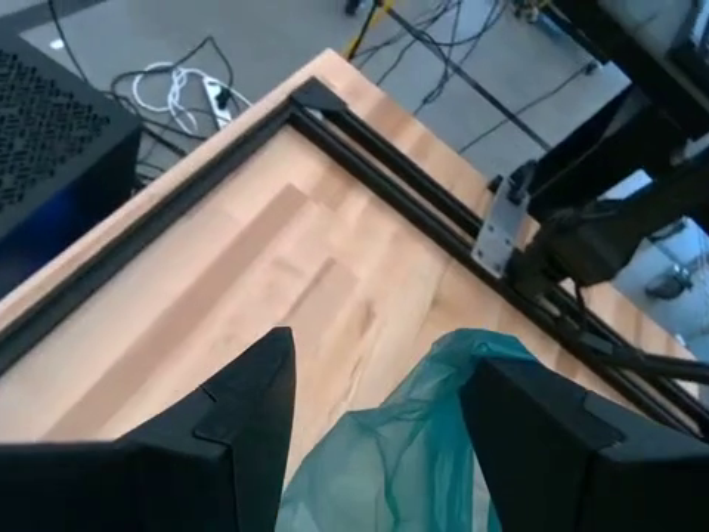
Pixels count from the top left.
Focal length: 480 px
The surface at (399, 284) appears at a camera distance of 56 cm.
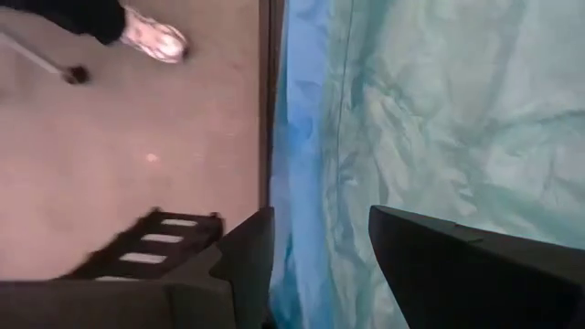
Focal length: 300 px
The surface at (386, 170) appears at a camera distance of 19 cm.
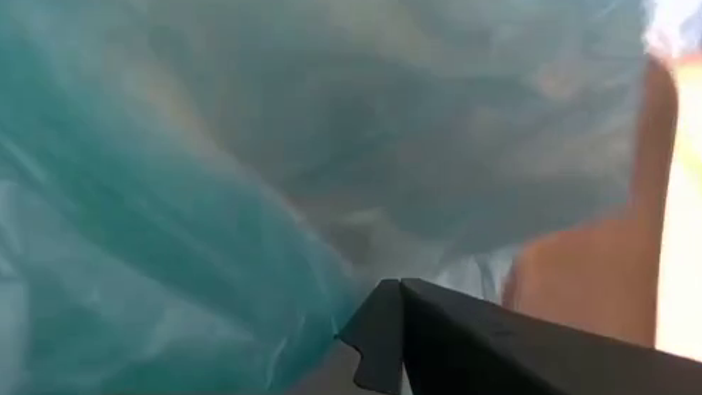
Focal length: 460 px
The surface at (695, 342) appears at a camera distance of 33 cm.
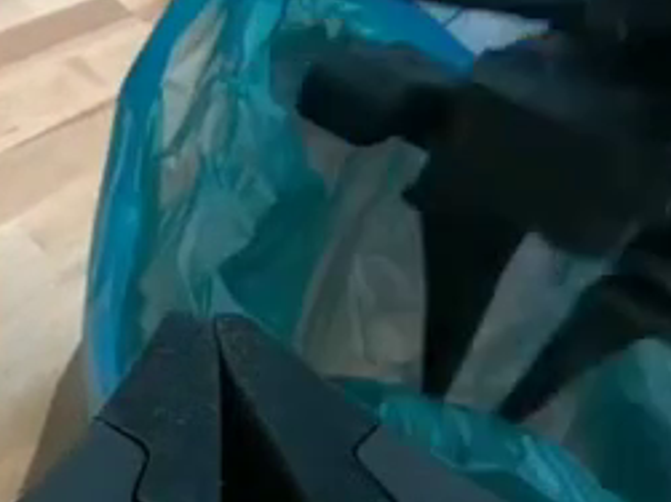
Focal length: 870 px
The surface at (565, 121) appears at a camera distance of 21 cm.
